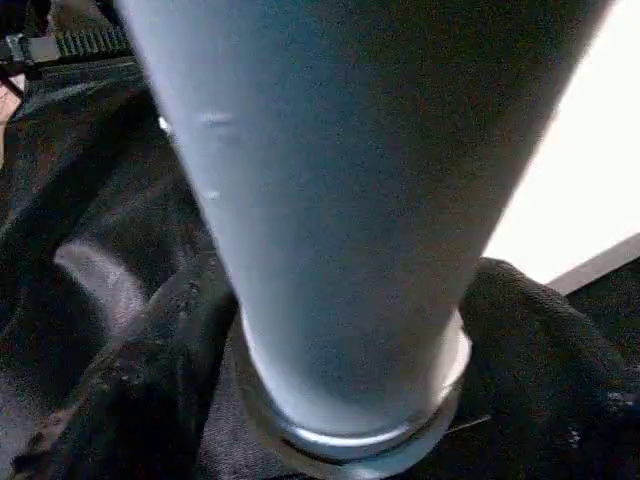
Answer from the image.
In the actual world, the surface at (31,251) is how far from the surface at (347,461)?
Measured in 3D, the distance from the surface at (31,251) to the surface at (347,461) is 5.5 inches.
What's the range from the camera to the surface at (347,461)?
Seen from the camera, the surface at (347,461) lies at a depth of 3.3 inches.
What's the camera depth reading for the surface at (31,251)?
Looking through the camera, the surface at (31,251) is about 5.9 inches away.
